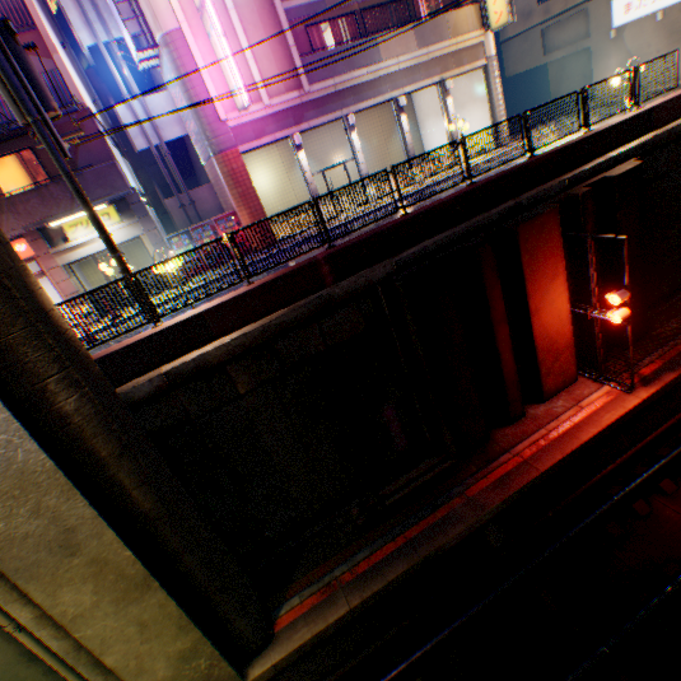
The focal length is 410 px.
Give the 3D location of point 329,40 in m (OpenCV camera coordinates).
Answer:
(-0.57, -16.75, 22.61)

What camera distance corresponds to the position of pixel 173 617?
7.92 meters

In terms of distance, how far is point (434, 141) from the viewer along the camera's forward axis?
2770cm

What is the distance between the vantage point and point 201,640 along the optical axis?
27.3ft

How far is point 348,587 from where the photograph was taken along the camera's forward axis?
10.0 meters

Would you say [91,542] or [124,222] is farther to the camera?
[124,222]

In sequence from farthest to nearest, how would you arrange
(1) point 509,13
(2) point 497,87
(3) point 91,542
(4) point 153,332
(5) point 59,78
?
(2) point 497,87 > (1) point 509,13 > (5) point 59,78 > (4) point 153,332 > (3) point 91,542

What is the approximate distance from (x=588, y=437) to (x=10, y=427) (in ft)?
42.4

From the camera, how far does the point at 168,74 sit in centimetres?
1831

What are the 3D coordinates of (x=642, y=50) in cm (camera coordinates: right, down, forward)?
(1777, -1705, 2311)

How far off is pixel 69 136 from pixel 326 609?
12.6 metres

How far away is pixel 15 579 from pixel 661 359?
1698 cm

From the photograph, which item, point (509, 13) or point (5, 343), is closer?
point (5, 343)

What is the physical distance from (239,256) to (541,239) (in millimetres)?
8113

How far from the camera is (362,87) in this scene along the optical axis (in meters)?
19.2

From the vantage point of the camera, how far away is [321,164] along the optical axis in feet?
88.1

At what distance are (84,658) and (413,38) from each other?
2479cm

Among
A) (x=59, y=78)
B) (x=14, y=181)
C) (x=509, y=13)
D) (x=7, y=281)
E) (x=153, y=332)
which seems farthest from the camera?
(x=509, y=13)

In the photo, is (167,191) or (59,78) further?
(167,191)

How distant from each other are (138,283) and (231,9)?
13785 millimetres

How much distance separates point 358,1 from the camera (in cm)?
1794

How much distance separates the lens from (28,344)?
6127mm

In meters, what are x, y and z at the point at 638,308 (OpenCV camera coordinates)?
(10.18, -1.09, 13.49)
